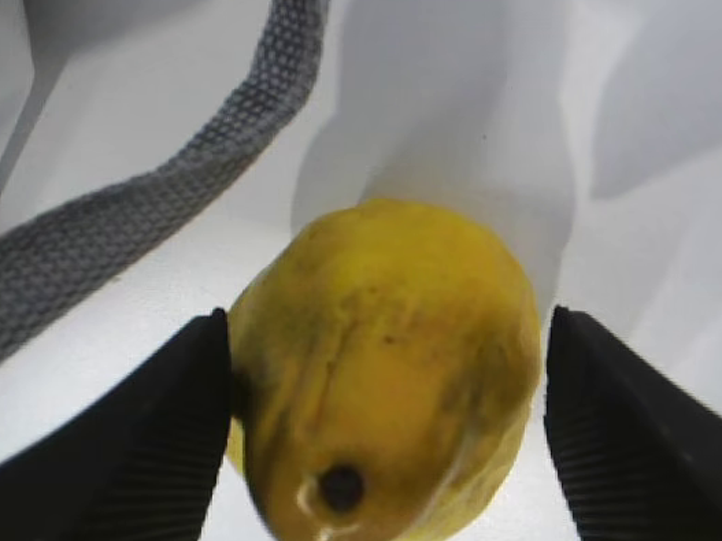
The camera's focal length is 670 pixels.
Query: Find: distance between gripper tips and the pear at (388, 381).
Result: 16 millimetres in a straight line.
